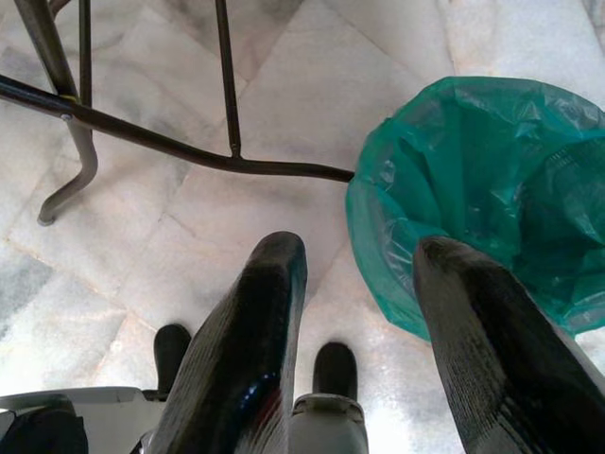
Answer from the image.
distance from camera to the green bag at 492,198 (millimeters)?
~527 mm
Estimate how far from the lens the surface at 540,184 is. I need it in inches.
~18.6 in
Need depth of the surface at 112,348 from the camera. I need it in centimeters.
~67.4 cm
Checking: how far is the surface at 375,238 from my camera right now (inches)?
~15.7 in
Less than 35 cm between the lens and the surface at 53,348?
no
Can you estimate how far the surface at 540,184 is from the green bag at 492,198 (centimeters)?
~6.5 cm
